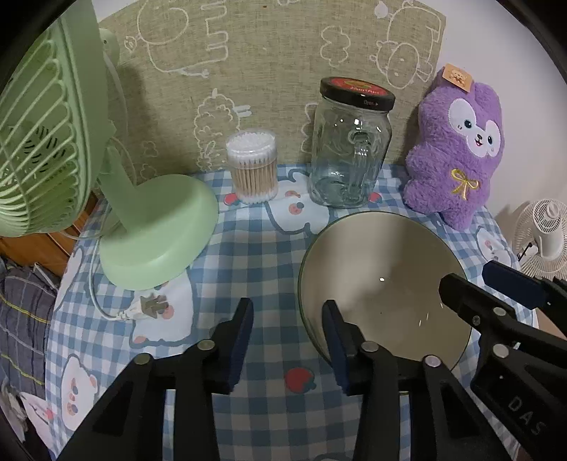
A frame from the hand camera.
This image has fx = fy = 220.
**Question:** What's the z-distance of the spot at pixel 282,354 from the camera?
**Answer:** Around 15.9cm.

**Question:** What's the z-distance of the spot at pixel 186,121 from the camera?
**Answer:** Around 22.3cm.

**Question:** What's the z-distance of the spot at pixel 211,150 from the camera?
**Answer:** Around 26.5cm.

**Question:** What's the z-distance of the spot at pixel 179,378 from the camera?
**Answer:** Around 5.7cm.

